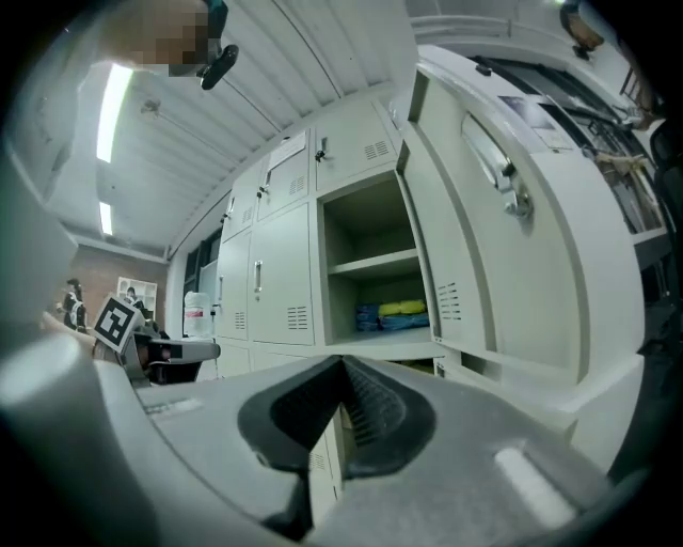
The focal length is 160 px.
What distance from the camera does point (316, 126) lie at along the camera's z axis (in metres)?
0.577

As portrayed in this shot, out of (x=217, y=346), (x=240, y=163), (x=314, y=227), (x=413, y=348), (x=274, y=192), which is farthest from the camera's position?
(x=240, y=163)

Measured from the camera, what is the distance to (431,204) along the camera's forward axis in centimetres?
25.8

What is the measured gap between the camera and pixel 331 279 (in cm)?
47.6

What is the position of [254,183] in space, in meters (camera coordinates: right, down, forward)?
(-0.439, -0.449, 0.686)

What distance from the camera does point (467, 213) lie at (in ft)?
0.566

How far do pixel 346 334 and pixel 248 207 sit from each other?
693 mm

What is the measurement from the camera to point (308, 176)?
512mm

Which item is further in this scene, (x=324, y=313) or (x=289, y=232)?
(x=289, y=232)

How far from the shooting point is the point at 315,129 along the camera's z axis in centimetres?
57.3

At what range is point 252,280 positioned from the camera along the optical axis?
0.537 meters

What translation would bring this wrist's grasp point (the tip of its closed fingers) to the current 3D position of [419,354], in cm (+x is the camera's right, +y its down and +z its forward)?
(16.0, 10.7, 17.6)

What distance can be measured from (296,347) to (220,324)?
18.13 inches

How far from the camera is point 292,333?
420mm

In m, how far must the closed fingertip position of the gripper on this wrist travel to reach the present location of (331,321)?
0.330

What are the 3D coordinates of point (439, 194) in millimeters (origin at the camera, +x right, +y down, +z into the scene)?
(155, -126, 222)

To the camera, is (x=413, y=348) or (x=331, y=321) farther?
(x=331, y=321)

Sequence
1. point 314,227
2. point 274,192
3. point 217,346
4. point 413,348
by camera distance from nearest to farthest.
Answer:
point 217,346 < point 413,348 < point 314,227 < point 274,192

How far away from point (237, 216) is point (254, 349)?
2.034 ft

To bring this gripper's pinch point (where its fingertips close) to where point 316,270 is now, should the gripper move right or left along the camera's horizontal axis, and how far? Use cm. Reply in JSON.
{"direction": "left", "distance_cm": 6.2}

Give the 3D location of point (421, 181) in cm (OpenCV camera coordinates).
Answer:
(15.7, -18.4, 27.8)

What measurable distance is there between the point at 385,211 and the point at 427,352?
0.491 m

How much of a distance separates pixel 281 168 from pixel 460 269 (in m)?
0.749

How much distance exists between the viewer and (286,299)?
44.9cm

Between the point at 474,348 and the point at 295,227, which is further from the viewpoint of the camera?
the point at 295,227

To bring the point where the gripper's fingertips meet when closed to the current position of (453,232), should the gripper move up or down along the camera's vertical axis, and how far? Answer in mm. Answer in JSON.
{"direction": "up", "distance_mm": 113}

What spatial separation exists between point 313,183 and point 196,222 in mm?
3061
